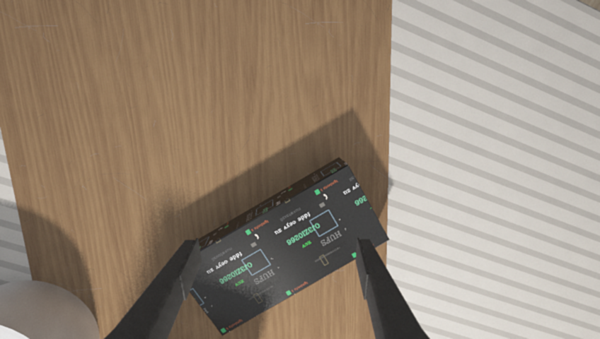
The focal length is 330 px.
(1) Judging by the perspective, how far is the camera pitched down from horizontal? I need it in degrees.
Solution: 78
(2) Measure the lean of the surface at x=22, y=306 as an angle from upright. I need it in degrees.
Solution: 4
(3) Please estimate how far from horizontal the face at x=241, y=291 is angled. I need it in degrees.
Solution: 0
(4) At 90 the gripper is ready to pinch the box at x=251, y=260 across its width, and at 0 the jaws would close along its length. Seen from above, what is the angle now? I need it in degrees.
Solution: 30
